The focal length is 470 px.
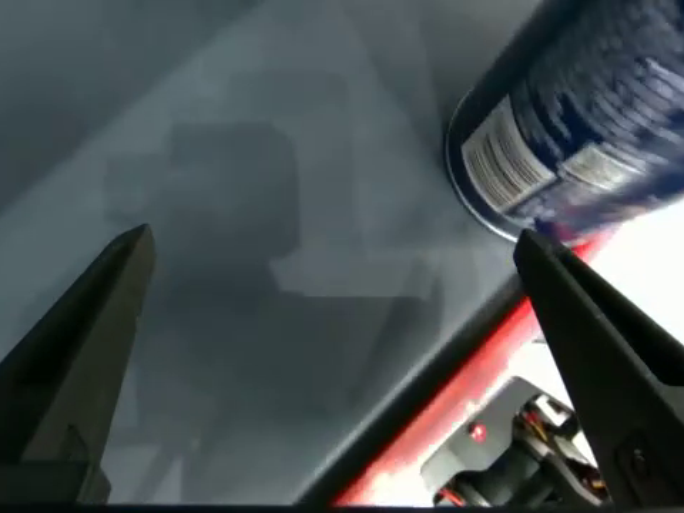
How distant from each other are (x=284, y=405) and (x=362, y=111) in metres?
0.108

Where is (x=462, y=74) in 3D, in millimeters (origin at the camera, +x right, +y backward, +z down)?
(44, -179, -68)

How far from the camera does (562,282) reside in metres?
0.107

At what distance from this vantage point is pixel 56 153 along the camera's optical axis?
0.161 metres

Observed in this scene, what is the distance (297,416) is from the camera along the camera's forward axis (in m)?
0.148

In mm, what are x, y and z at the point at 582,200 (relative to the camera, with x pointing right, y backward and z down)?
(62, -127, -15)

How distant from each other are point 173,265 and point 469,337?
10.3cm

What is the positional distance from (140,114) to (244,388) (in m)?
0.106

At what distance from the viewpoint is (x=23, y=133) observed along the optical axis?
0.162 meters

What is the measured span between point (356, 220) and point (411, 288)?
3.0 centimetres

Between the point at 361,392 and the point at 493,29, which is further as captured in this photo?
the point at 493,29

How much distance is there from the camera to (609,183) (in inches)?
4.53

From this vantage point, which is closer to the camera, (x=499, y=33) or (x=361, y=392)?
(x=361, y=392)

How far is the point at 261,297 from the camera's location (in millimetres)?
156

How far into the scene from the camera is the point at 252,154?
0.547 ft

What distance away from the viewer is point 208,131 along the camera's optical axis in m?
0.167

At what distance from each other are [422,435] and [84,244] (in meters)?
0.132

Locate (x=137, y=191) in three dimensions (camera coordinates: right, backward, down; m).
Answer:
(-0.073, -0.160, -0.023)

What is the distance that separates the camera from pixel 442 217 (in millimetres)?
167

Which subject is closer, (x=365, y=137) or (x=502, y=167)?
(x=502, y=167)

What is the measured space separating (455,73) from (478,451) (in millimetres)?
824
